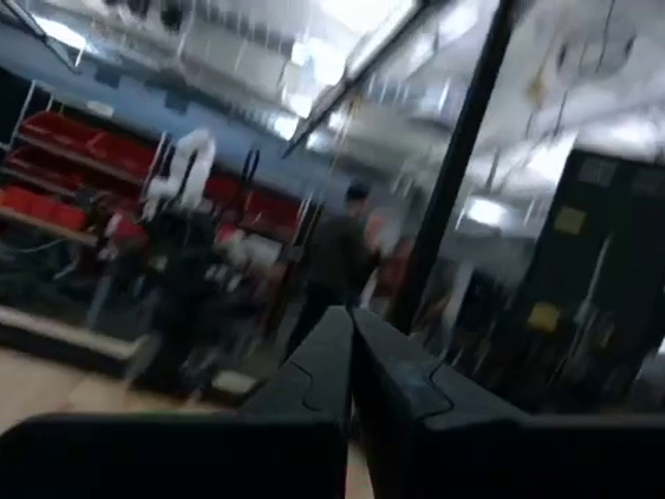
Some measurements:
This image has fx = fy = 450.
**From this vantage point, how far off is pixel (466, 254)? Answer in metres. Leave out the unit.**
4.18

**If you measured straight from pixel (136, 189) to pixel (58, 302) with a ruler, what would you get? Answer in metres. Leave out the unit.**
1.09

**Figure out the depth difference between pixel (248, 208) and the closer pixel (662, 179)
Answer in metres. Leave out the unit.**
2.48

